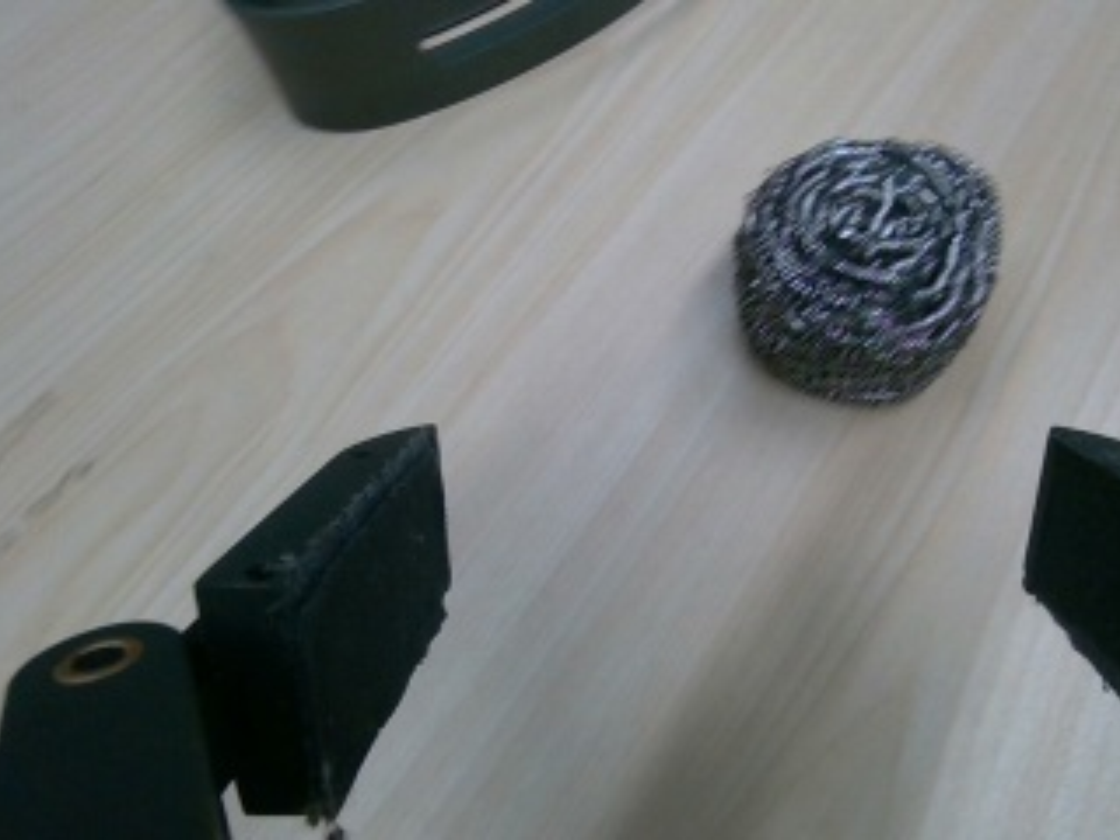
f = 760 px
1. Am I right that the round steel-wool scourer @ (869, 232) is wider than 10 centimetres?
no
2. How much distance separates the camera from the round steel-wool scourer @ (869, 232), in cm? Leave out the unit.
15.6
